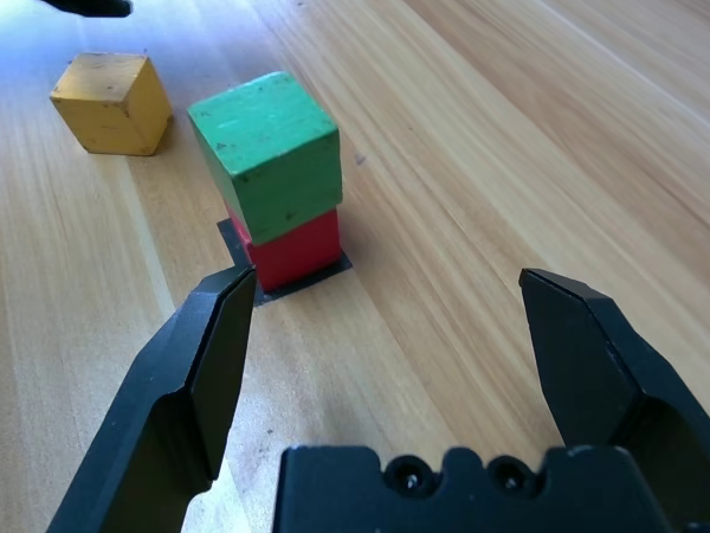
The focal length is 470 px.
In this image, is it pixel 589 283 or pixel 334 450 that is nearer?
pixel 334 450

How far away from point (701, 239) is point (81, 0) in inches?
11.51

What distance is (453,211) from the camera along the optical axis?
0.777 ft

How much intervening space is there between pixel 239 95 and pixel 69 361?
13.3cm

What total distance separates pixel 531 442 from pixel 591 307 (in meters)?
0.10

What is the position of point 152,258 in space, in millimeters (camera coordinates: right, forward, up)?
(-98, 223, 4)

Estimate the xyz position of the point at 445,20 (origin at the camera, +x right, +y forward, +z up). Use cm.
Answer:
(6.4, 32.6, 17.3)

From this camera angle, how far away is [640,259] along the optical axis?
22.0cm

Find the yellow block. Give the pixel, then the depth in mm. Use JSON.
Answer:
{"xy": [113, 101], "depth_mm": 228}

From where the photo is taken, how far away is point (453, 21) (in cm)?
32.6

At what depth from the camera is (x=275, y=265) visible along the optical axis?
0.20 meters

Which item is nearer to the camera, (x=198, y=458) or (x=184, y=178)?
(x=198, y=458)

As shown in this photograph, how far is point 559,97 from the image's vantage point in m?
0.28

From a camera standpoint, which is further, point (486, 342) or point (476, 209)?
point (476, 209)

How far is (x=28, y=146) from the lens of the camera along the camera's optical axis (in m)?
0.27

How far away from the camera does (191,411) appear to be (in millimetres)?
83

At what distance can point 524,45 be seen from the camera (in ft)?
1.02

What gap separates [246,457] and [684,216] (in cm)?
23.5
